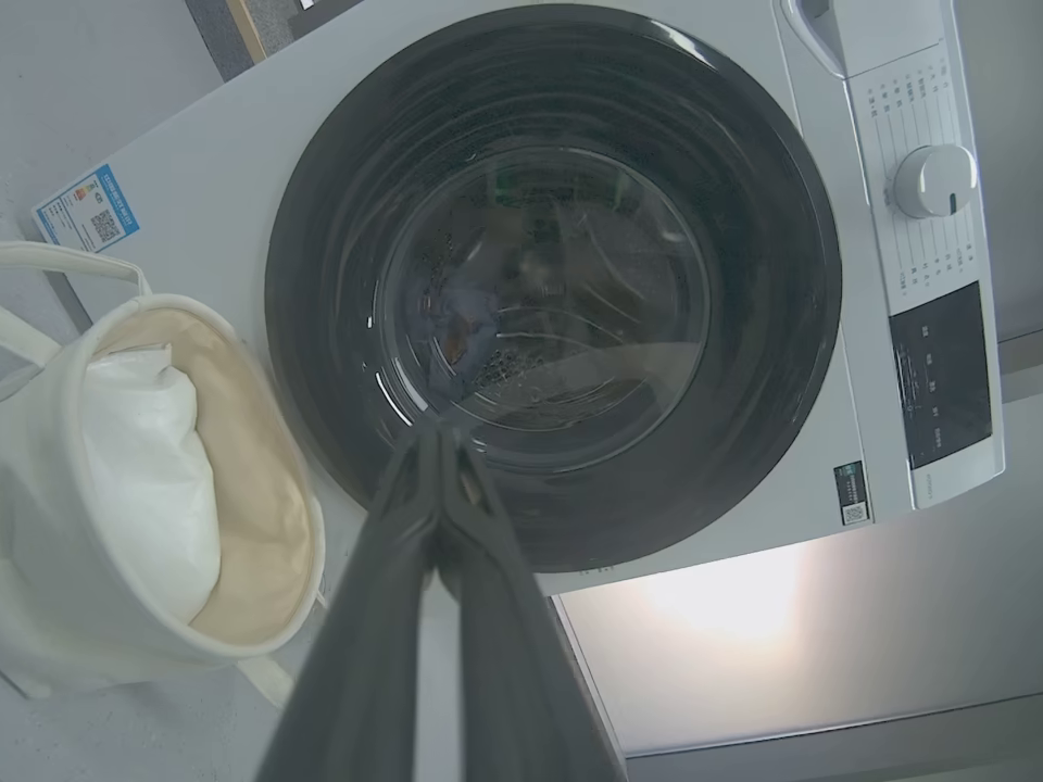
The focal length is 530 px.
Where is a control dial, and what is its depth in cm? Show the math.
Pixel: (937, 179)
Edges: (930, 145), (937, 217)
Size in the image = √((937 − 930)² + (217 − 145)²) = 72 px
True size ≈ 5.2 cm
Depth = focal length × true size ÷ size in the image = 530 × 5.2 ÷ 72 = 38.3 cm
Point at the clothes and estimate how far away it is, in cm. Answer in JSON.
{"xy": [464, 326], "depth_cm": 60.7}
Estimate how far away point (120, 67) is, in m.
0.851
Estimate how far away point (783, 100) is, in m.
0.392
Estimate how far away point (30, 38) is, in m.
0.699
